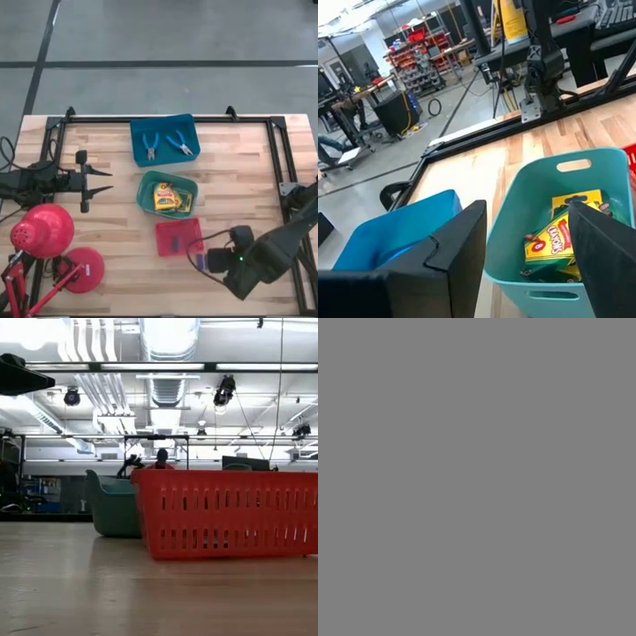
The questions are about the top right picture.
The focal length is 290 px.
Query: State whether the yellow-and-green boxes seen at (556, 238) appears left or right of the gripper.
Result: I'd say right.
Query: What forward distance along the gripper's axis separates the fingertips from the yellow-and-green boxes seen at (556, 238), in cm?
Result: It's 16.7 cm.
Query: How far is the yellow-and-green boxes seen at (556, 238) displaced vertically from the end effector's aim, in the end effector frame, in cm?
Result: Go 13.0 cm down.
